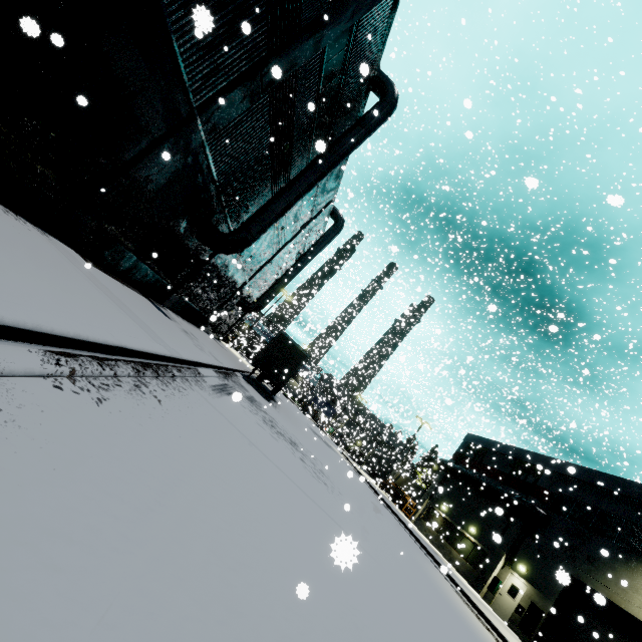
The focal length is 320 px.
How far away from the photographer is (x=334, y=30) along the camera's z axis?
1081 centimetres

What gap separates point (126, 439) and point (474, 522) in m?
30.8

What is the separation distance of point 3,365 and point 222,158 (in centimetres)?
1085

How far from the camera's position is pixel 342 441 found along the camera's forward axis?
6347 centimetres

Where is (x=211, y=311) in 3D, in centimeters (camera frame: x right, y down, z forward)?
(-799, -69, 2334)

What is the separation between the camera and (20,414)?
243cm

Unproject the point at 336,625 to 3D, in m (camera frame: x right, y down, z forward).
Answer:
(0.17, 3.34, 3.52)

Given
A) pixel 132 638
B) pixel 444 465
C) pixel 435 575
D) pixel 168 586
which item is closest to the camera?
pixel 132 638

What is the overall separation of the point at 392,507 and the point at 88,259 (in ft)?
91.3

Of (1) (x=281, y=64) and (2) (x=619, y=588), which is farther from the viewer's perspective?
(2) (x=619, y=588)

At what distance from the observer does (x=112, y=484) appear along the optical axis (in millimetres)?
2600

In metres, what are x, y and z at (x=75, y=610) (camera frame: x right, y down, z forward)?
(-1.22, 1.44, 1.60)

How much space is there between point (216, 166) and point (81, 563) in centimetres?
1214

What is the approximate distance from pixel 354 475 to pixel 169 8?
2850 centimetres

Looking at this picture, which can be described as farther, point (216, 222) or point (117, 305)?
point (216, 222)

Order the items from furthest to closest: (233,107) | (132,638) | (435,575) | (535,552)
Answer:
1. (535,552)
2. (435,575)
3. (233,107)
4. (132,638)

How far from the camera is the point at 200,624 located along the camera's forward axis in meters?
2.12

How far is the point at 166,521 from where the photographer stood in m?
2.73

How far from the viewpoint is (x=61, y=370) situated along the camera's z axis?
3.29 metres

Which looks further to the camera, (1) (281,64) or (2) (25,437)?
(1) (281,64)

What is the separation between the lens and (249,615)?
256 centimetres

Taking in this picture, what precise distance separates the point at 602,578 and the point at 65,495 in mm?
25314

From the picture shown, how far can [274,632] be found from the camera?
8.64 feet
